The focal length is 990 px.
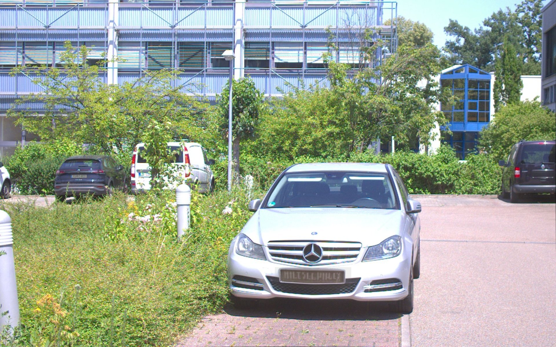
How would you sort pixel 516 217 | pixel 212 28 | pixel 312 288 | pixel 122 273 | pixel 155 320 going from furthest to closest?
1. pixel 212 28
2. pixel 516 217
3. pixel 312 288
4. pixel 122 273
5. pixel 155 320

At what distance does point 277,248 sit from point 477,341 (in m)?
2.01

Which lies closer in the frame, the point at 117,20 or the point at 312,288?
the point at 312,288

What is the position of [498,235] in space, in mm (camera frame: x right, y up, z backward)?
(4333, -1264, -19329)

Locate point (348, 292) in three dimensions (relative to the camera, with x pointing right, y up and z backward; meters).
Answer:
(0.66, -1.11, -9.00)

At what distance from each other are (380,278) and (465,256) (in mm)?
6642

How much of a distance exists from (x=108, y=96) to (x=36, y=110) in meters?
12.1

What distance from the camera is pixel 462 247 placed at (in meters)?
16.7

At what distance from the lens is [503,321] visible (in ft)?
30.2

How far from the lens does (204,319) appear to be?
9.02 meters

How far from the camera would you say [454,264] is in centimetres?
1405

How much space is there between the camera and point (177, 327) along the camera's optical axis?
821 cm

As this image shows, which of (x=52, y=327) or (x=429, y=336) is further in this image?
(x=429, y=336)

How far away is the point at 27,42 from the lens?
47387 mm

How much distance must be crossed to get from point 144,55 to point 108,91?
871cm

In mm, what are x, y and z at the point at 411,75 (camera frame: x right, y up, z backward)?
(5051, 3520, -36977)

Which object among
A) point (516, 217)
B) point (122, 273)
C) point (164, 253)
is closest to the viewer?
point (122, 273)

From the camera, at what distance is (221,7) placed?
46215mm

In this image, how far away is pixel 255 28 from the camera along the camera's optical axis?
4525cm

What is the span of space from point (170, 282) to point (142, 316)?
1.19m

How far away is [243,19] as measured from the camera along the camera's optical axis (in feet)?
150

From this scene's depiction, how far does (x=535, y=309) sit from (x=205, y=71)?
37.5 meters

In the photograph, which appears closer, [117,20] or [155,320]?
[155,320]
